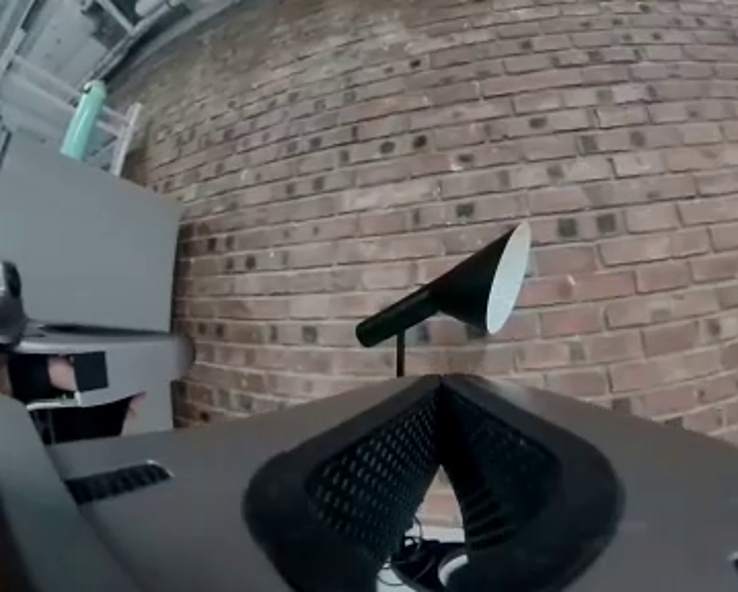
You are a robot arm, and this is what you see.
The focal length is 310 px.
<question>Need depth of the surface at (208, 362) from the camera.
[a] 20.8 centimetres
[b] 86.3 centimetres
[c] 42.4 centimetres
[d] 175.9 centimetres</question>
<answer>[b]</answer>
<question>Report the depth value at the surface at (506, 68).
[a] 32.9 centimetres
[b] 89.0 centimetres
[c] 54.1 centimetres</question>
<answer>[c]</answer>
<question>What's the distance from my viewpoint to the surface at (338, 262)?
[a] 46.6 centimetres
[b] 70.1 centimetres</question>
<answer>[b]</answer>
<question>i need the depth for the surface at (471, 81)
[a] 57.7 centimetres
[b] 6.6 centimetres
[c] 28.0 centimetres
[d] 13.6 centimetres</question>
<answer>[a]</answer>
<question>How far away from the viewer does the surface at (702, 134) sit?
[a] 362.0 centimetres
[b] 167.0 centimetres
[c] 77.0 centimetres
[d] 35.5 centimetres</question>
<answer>[d]</answer>
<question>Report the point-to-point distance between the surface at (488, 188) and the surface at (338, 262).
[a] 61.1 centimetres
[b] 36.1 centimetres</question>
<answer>[b]</answer>
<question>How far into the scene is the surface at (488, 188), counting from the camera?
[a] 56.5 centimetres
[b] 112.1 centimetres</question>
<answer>[a]</answer>
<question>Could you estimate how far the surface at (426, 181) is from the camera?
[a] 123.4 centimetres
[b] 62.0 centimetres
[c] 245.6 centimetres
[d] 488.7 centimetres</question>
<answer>[b]</answer>
